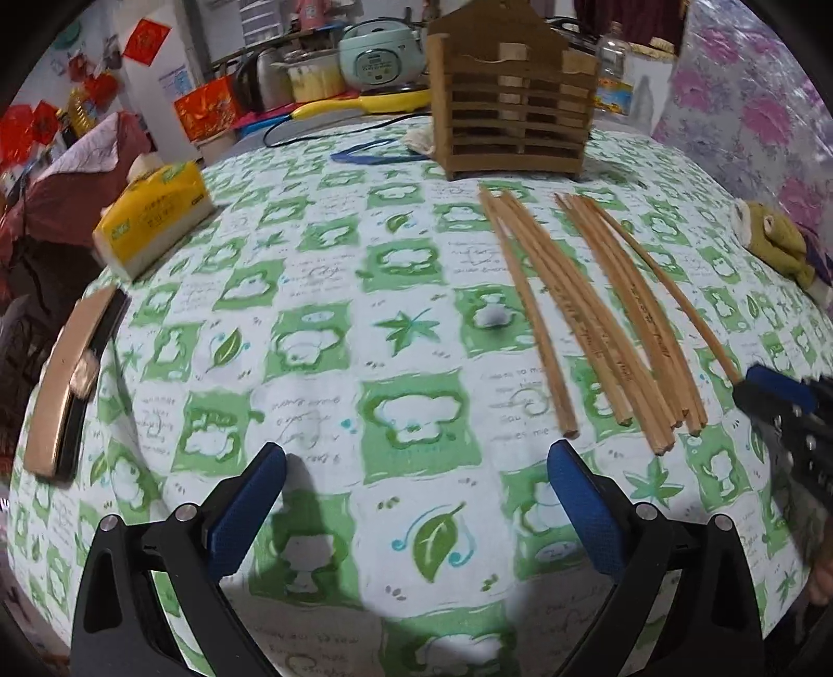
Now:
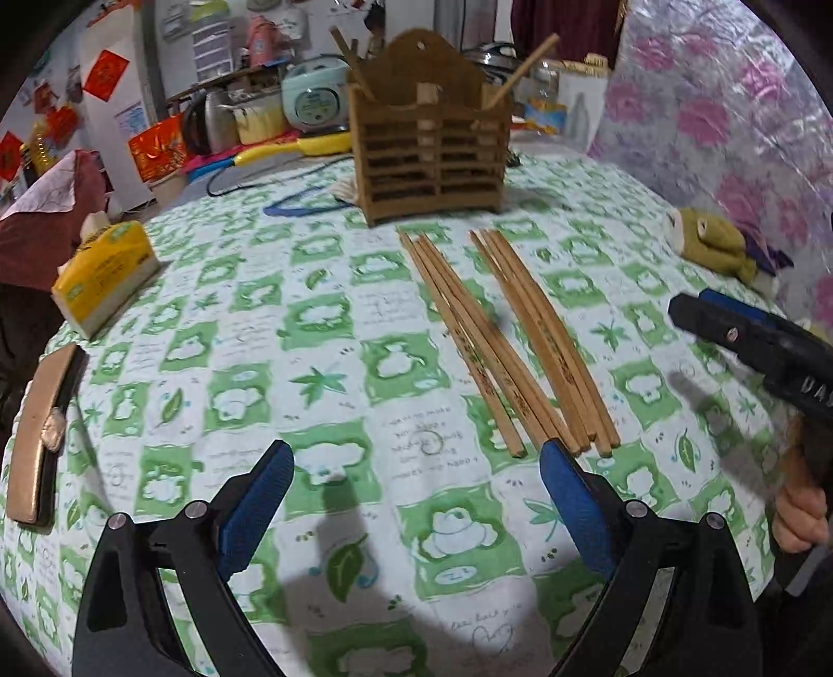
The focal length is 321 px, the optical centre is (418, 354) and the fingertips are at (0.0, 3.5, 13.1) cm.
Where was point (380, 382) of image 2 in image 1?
[478, 332]
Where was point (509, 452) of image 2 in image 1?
[615, 418]
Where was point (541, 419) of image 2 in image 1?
[643, 388]
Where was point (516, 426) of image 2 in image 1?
[620, 392]
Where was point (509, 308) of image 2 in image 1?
[602, 273]
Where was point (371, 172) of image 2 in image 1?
[453, 123]
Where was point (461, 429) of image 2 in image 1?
[566, 390]
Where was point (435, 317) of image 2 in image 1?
[530, 273]
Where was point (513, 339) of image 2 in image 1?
[609, 304]
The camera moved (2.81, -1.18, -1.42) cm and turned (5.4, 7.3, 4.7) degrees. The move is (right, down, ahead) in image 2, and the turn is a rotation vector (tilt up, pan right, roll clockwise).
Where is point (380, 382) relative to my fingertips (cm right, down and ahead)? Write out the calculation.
In image 1: (478, 332)
Lens distortion: small
Without the rotation = (478, 332) rotated by (-5.4, -7.3, -4.7) degrees = (436, 359)
Shift in x = 436 - 380 = 56 px
Pixels from centre = 436 - 418 = 18 px
Depth = (focal length × move right - pixels from centre × move ahead) / shift = (321 × 2.81 - 18 × (-1.42)) / 56 = (902.01 - (-25.56)) / 56 = 927.57 / 56 = 16.6 cm
Right of the camera = (x - centre x) × depth / focal length = (380 - 418) × 16.6 / 321 = -2.0 cm
Down from the camera = (y - centre y) × depth / focal length = (382 - 354) × 16.6 / 321 = 1.4 cm
Offset = (right, down, depth) - fingertips = (-2.0, 1.4, 16.6) - (0.0, 3.5, 13.1) = (-2.0, -2.1, 3.5) cm
Between the fingers? no
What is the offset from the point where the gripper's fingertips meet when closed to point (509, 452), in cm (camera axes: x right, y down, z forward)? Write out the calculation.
In image 1: (615, 418)
Lens distortion: too large to triangulate
Estimated depth ≈ 13.9 cm
Right of the camera ≈ 4.2 cm
Down from the camera ≈ 4.5 cm
Offset = (right, down, depth) - fingertips = (4.2, 4.5, 13.9) - (0.0, 3.5, 13.1) = (4.2, 1.0, 0.8) cm
Between the fingers? maybe
